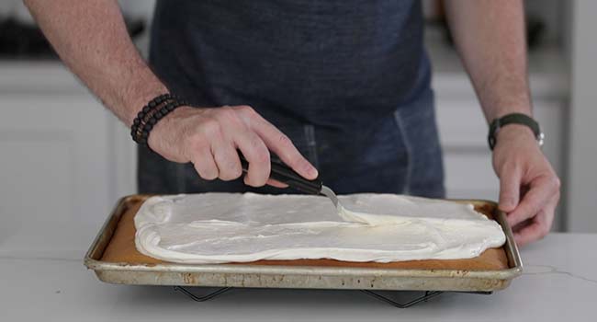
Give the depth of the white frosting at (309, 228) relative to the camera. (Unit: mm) 1744 mm.
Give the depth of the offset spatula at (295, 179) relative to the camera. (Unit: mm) 1727 mm.
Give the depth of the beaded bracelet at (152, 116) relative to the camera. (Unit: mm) 1737 mm.
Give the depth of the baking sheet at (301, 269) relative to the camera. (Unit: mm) 1597 mm.
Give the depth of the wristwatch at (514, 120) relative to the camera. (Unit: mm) 2048 mm.
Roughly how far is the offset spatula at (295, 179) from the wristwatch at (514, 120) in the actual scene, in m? 0.439 m.
